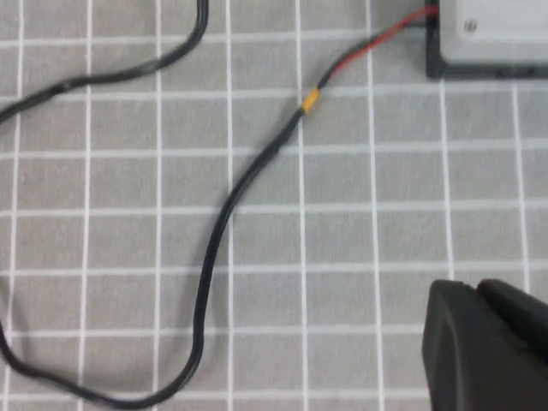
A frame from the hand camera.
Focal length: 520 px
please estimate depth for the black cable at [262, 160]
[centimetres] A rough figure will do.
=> around 35 cm
